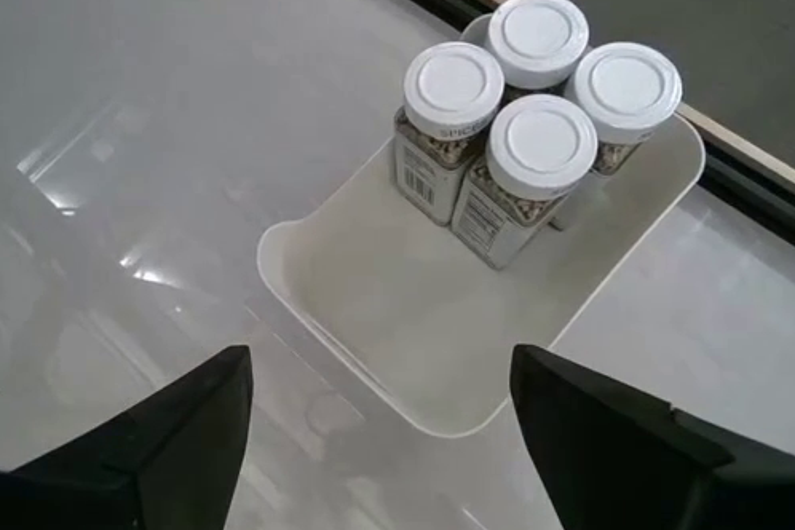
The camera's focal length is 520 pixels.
### Suppose the white tray @ (422, 316) doesn't move. Would the white-lidded jar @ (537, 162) have to travel farther from the camera or closer to the camera to reach it?
a. farther
b. closer
a. farther

### For the white-lidded jar to reach the white tray @ (422, 316), which vertical direction in the image does it need to move?
a. down
b. up
a. down

### Quick check: is the gripper on the right side of the white tray @ (422, 316)?
a. Yes
b. No
b. No

